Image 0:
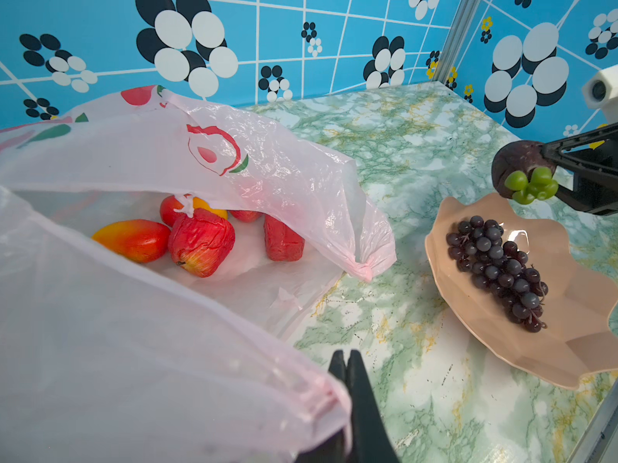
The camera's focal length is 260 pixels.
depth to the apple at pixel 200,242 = 12.3 inches
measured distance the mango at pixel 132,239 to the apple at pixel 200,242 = 3.1 inches
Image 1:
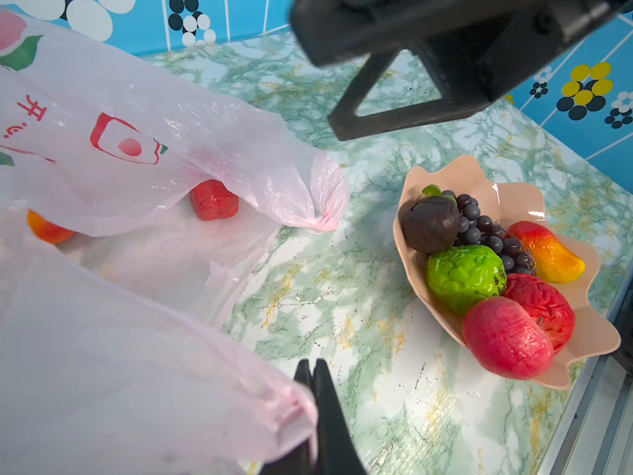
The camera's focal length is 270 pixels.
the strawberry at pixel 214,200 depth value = 11.1 inches
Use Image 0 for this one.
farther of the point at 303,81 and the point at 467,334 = The point at 303,81
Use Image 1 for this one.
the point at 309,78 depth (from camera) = 19.0 inches
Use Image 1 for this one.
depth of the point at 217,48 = 18.5 inches
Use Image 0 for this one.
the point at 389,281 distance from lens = 13.8 inches
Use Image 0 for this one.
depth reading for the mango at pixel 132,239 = 12.9 inches
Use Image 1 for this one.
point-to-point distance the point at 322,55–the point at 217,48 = 21.0 inches
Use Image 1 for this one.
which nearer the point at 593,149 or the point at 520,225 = The point at 520,225
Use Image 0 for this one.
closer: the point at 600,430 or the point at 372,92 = The point at 600,430
